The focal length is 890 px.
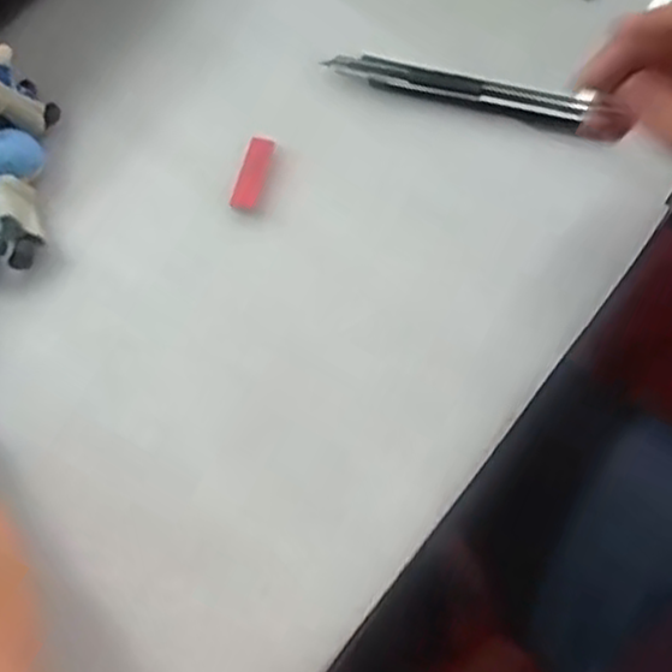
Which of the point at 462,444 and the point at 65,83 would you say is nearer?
the point at 462,444

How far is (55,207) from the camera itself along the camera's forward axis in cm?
41.1

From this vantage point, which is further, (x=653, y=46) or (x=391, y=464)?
(x=391, y=464)

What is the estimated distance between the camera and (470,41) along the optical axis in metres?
0.511

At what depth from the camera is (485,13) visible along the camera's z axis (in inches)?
19.59

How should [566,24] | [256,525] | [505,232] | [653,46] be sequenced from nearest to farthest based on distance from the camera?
[653,46] < [256,525] < [505,232] < [566,24]

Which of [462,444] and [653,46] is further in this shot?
[462,444]

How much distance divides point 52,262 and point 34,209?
0.025 meters

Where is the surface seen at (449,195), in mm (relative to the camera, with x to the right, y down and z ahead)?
(53, -66, 413)

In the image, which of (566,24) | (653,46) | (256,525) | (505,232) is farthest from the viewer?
(566,24)

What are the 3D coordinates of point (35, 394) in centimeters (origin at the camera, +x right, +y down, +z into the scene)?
(-12.5, 2.4, 38.1)

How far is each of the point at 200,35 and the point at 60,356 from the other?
0.547 ft

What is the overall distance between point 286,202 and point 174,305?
6.9 cm

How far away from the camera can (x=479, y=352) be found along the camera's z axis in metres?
0.382

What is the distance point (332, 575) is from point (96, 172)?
0.211 m

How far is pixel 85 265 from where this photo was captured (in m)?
0.404

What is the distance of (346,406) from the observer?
376 mm

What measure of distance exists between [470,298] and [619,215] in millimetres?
81

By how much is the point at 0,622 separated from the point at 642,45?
0.278 m

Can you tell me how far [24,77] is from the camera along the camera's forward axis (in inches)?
16.82

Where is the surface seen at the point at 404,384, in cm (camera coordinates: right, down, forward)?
(2.9, 2.0, 37.8)

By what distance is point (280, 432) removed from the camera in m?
0.376

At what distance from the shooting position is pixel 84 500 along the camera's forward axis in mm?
364
